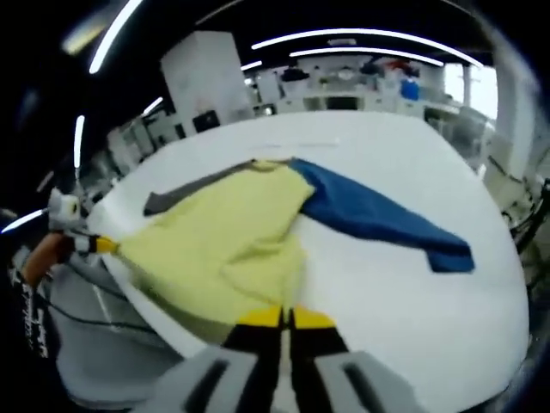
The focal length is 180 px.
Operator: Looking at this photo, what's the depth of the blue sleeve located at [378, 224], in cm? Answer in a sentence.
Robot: The camera is separated from the blue sleeve located at [378, 224] by 22.9 cm.
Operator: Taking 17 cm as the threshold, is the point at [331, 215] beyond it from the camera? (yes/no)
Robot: Yes
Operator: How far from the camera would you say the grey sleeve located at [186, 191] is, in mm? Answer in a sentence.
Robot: The grey sleeve located at [186, 191] sits 463 mm from the camera.
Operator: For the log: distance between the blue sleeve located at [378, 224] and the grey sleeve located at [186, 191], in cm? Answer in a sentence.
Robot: In the real scene, the blue sleeve located at [378, 224] and the grey sleeve located at [186, 191] are separated by 48.4 cm, point to point.
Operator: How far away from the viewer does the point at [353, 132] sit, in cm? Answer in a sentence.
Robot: The camera is separated from the point at [353, 132] by 55.2 cm.
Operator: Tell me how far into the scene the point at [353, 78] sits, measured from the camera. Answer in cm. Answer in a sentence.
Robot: The point at [353, 78] appears at a camera distance of 384.4 cm.
